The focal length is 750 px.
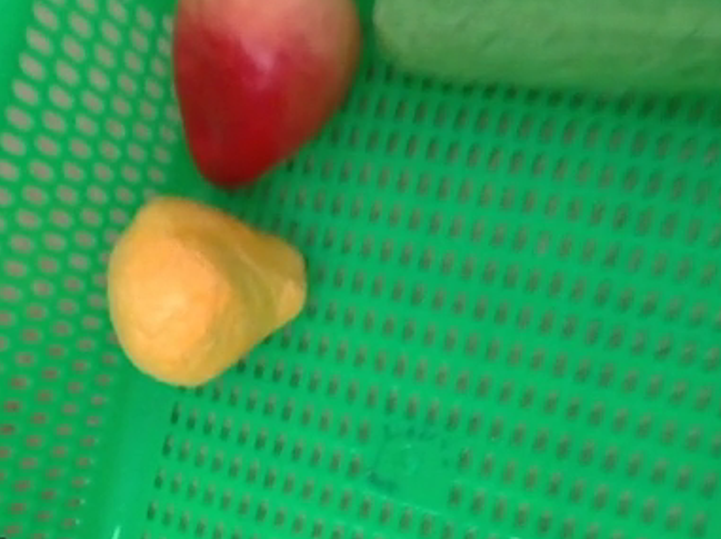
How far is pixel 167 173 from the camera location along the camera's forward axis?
10.02 inches

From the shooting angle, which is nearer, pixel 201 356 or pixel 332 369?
pixel 201 356

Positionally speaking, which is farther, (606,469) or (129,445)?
(129,445)

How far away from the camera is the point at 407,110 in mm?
255

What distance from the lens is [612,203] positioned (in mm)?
237

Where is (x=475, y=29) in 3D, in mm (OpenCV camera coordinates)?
(32, -67, 221)

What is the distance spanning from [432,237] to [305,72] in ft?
0.22

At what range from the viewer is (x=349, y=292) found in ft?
0.81

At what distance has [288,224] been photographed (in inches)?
10.13

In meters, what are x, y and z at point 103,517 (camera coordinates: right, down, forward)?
(-0.090, 0.087, 0.247)

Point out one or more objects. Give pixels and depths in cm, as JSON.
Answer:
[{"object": "green vegetable", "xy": [610, 25], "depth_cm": 21.4}, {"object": "apple", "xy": [260, 53], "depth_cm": 21.5}]

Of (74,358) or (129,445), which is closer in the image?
(74,358)

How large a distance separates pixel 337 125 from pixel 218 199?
4.9 cm

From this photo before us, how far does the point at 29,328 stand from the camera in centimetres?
21.0

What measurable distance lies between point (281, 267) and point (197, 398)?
6.2 cm

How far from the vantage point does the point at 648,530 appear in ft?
0.72

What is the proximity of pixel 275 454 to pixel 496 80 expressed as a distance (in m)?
0.14

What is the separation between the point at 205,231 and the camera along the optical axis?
21.0cm
